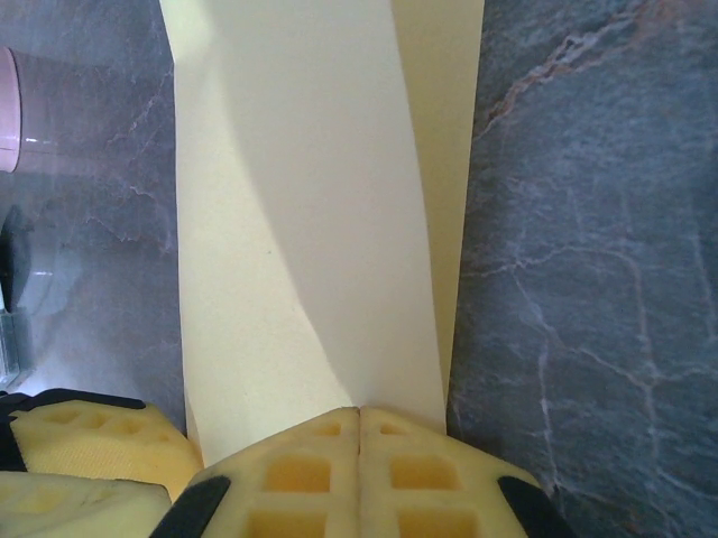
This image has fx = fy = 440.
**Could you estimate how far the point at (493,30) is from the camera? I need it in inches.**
2.8 inches.

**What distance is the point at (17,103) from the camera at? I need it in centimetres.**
30.4 centimetres.

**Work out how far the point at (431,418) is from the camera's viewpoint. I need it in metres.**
0.084 metres.

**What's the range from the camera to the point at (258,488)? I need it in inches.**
2.4 inches.

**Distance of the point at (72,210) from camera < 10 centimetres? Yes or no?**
No.

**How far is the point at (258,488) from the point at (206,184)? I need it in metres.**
0.093 metres.

